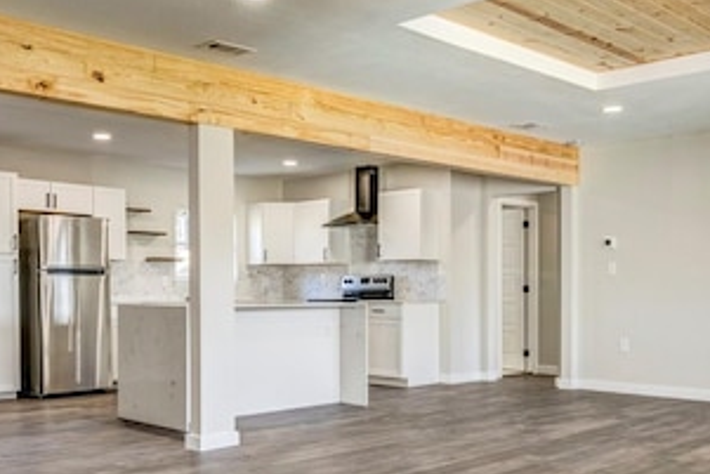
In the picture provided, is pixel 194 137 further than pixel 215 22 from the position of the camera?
Yes

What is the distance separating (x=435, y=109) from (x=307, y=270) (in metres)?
4.10

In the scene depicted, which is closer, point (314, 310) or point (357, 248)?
point (314, 310)

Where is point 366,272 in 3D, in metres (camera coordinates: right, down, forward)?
(0.14, 0.42, 9.37)

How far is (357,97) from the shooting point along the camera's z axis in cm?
591

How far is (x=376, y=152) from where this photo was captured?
6.13 meters

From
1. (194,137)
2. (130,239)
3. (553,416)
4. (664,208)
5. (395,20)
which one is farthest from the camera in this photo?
(130,239)

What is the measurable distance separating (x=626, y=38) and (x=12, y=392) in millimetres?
6110

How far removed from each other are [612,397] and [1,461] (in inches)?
205

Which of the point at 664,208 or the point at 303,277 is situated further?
the point at 303,277

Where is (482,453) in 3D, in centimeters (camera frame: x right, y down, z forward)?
(79, 134, 488)

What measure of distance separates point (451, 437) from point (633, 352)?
309 centimetres

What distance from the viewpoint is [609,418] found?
617 centimetres

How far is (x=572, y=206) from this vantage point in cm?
826

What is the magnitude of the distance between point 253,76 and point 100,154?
12.9 ft

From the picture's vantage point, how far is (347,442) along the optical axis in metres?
5.27

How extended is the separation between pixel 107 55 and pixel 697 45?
11.9ft

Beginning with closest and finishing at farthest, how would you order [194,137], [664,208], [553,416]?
1. [194,137]
2. [553,416]
3. [664,208]

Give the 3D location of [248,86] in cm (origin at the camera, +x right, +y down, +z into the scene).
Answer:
(-69, -98, 527)

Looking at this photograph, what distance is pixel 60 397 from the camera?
7670 mm

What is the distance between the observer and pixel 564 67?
215 inches

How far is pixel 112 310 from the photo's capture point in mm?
8122

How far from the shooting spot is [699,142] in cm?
735
